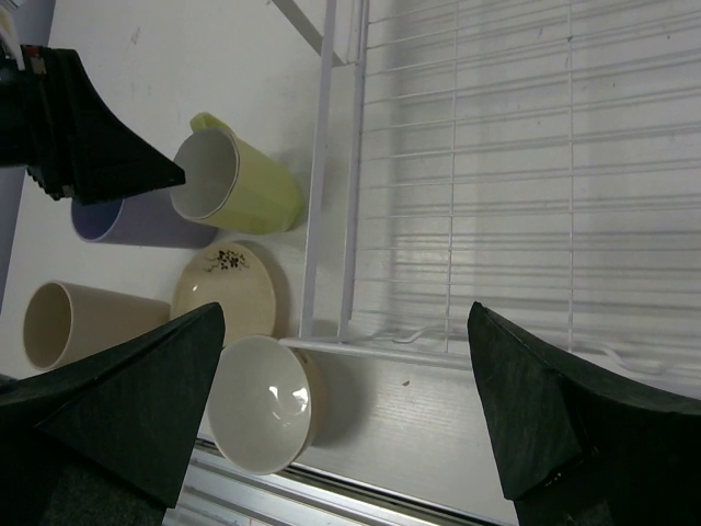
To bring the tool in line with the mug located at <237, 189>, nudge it left.
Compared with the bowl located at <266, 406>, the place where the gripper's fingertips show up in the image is higher.
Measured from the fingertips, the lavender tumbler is 34.4 cm away.
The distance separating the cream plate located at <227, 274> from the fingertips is 36.3 cm.
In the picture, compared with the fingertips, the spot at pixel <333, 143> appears higher.
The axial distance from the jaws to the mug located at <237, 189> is 18.8 cm.
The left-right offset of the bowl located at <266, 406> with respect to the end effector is 8.9 cm left.
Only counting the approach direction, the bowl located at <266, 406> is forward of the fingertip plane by 8.4 cm.
